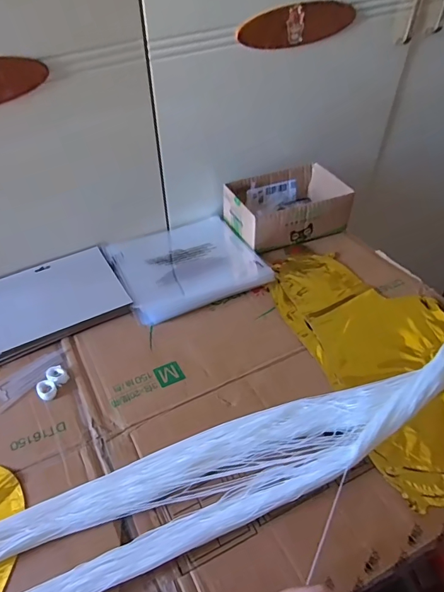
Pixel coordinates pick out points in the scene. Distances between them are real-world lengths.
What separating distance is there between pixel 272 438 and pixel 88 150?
1.714ft

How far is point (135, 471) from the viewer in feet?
1.298

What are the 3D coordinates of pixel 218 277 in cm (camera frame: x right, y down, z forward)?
(-0.8, -2.5, 64.0)

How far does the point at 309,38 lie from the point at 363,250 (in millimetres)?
327

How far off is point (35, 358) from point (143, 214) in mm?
328

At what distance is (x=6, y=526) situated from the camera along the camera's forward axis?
0.351 metres

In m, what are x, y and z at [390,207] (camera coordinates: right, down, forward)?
(0.529, -0.268, 1.374)

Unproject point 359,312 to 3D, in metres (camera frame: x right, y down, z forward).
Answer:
(0.191, 0.027, 0.586)

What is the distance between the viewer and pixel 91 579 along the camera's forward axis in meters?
0.323

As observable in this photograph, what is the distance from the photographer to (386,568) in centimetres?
35.8

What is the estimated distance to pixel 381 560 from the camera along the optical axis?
36.2cm

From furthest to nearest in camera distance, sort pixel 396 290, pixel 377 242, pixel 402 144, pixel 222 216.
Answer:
1. pixel 377 242
2. pixel 402 144
3. pixel 222 216
4. pixel 396 290

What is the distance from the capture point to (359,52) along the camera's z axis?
30.08 inches

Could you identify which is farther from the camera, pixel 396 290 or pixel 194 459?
pixel 396 290

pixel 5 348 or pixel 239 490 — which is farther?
pixel 5 348

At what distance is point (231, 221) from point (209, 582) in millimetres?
561

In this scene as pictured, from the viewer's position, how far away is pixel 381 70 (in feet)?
2.549

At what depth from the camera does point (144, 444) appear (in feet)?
1.431

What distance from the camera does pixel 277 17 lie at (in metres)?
0.634

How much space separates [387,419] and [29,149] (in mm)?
623

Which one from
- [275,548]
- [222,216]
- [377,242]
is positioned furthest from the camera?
[377,242]

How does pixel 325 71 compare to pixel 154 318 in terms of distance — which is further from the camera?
pixel 325 71

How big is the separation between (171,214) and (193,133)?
0.135m
